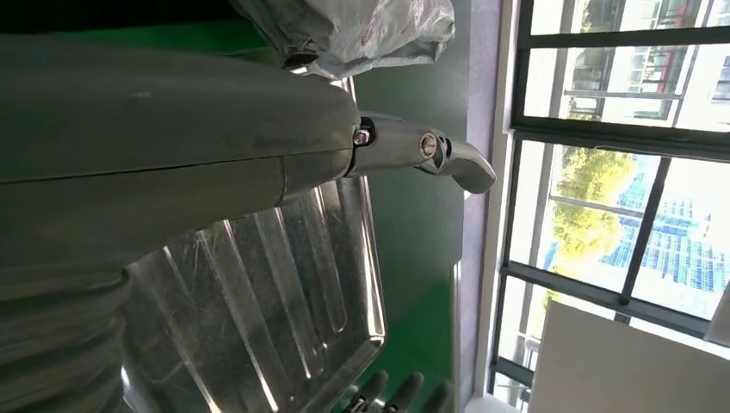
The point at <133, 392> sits 23 centimeters from the camera.
